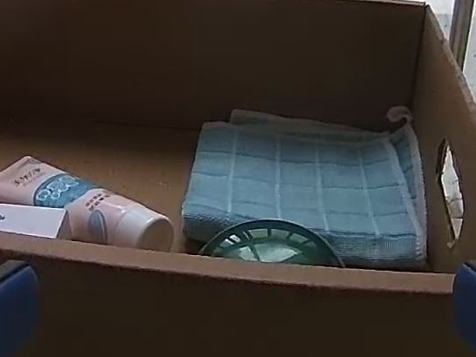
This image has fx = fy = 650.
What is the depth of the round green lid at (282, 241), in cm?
35.6
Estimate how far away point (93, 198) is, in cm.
39.5
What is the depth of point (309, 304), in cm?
20.0
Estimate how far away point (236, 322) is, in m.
0.207
